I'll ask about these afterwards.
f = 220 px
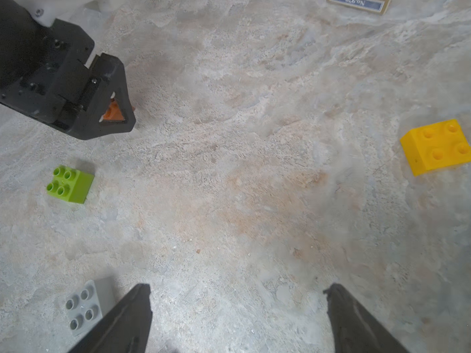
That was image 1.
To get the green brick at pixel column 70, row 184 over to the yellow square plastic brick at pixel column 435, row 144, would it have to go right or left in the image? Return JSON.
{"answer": "right"}
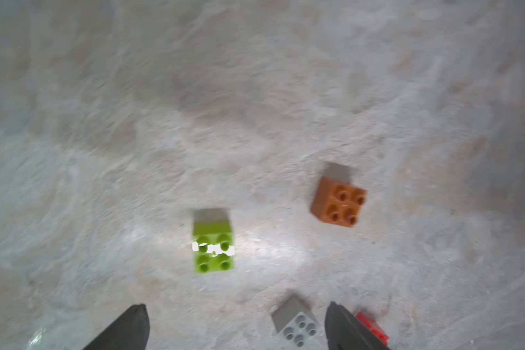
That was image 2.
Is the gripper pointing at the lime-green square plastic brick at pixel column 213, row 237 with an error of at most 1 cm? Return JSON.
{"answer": false}
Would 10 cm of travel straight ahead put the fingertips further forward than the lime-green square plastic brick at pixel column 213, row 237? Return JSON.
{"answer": true}
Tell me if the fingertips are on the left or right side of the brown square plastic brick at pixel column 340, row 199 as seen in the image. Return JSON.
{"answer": "left"}
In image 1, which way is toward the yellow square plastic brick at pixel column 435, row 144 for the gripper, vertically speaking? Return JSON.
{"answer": "up"}
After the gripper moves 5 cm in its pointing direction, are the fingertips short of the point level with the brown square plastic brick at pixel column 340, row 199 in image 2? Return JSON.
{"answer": true}
